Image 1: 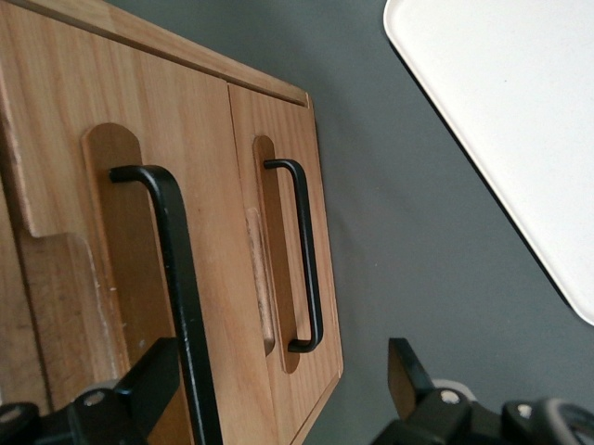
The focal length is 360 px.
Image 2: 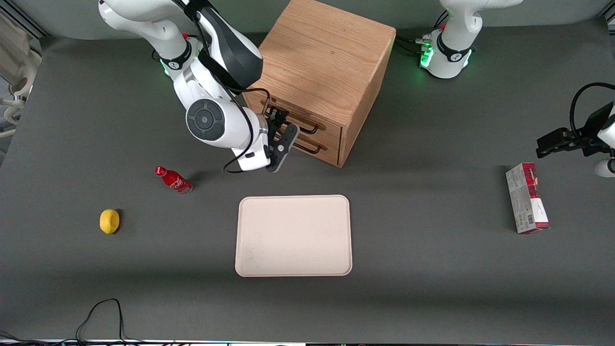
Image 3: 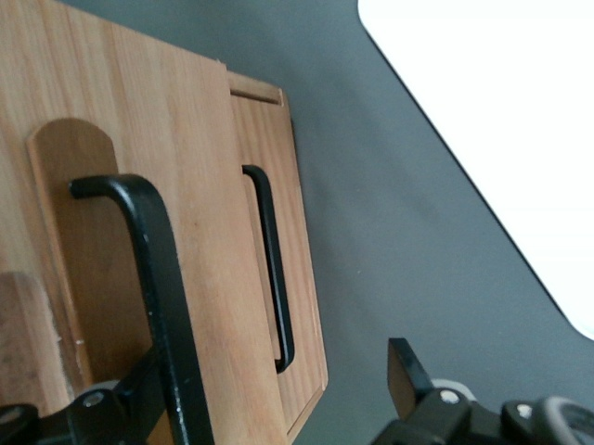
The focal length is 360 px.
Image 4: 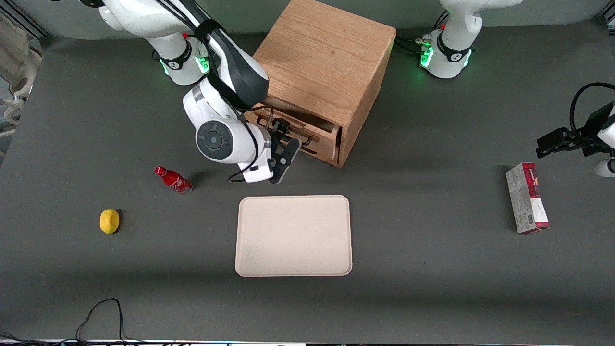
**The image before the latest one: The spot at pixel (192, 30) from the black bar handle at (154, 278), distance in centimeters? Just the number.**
40.1

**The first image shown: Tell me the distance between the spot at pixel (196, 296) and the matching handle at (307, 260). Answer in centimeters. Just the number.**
14.1

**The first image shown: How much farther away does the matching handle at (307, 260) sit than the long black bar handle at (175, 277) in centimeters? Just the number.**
14.0

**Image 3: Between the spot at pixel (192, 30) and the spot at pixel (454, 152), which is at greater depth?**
spot at pixel (192, 30)

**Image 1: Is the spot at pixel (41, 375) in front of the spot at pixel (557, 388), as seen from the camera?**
Yes.

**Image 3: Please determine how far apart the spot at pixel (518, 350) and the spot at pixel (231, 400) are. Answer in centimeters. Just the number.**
28.2

